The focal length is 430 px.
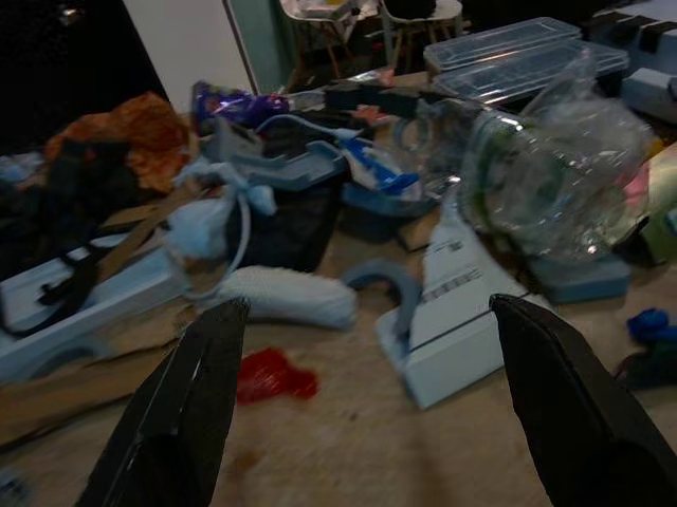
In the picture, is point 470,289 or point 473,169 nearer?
point 470,289

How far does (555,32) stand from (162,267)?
1.438 feet

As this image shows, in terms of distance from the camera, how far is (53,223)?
0.344 meters

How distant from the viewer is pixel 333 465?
18.1cm

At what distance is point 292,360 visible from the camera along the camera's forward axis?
0.750 feet

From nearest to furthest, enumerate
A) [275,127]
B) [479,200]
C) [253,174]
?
[479,200] → [253,174] → [275,127]

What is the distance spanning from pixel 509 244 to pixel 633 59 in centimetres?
27.5

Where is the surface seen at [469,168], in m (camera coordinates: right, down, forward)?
(0.075, -0.044, 0.244)

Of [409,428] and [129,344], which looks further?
[129,344]

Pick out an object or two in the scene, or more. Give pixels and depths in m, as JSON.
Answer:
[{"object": "red scrap", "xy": [273, 378], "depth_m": 0.217}, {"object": "bottle", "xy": [550, 175], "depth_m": 0.212}]

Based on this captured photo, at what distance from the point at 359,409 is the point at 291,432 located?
0.033 meters

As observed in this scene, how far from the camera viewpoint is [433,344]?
0.193 metres

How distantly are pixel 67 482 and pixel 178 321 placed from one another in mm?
96

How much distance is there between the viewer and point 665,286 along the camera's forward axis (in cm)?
21.3

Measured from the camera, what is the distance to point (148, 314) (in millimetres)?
282

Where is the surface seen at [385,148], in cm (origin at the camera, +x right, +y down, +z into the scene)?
(3.6, -7.4, 32.6)

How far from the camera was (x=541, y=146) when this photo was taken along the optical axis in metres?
0.213

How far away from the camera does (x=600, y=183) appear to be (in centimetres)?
20.9
